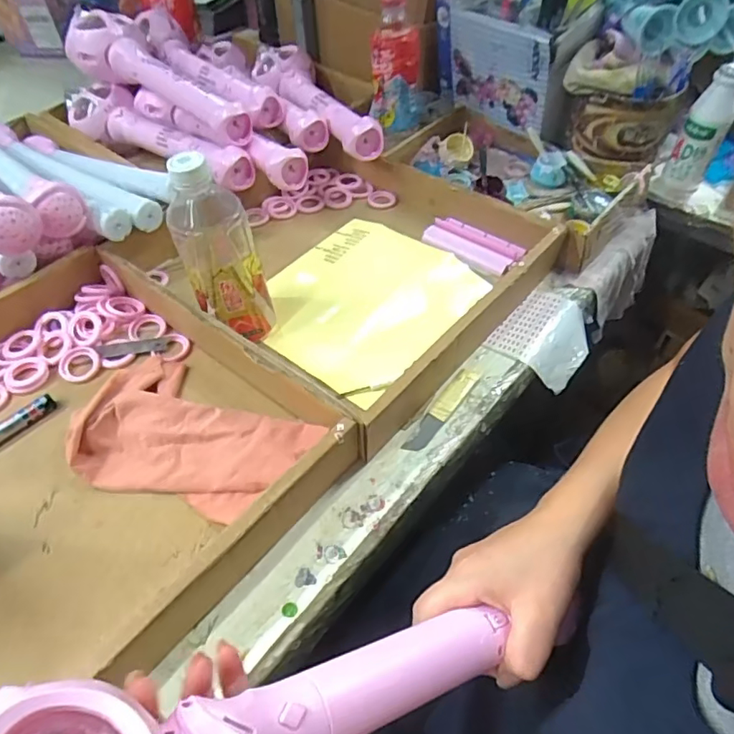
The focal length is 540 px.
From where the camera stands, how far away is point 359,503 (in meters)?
0.439

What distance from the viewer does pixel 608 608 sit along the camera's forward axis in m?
0.284

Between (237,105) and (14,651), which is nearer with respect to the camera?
(14,651)

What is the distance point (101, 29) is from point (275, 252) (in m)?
0.381

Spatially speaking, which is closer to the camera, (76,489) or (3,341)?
(76,489)

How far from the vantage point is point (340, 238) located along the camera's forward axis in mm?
642

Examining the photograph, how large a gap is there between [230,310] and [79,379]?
0.161m

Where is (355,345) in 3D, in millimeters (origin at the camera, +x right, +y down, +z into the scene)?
(-11, -21, 549)

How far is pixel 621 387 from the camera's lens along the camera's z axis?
1010 mm

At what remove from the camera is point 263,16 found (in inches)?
40.33

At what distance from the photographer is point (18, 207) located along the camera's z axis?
19.37 inches

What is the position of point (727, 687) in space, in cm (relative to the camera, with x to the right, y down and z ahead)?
(13.5, 12.0, 19.6)

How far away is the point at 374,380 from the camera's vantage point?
0.550 metres

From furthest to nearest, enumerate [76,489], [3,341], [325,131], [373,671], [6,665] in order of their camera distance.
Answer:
[325,131] > [3,341] > [76,489] > [6,665] > [373,671]

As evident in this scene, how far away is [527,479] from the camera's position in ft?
1.728

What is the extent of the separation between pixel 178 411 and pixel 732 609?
408 mm

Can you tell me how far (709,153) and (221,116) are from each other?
1.996 ft

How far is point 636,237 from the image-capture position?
2.189 feet

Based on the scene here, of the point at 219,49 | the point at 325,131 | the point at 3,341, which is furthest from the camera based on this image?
the point at 219,49

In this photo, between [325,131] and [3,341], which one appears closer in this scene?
[3,341]

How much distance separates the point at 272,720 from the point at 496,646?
139 millimetres

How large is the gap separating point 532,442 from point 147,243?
76.0 cm

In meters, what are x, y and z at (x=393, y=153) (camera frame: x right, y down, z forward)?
(0.037, -0.287, 0.730)
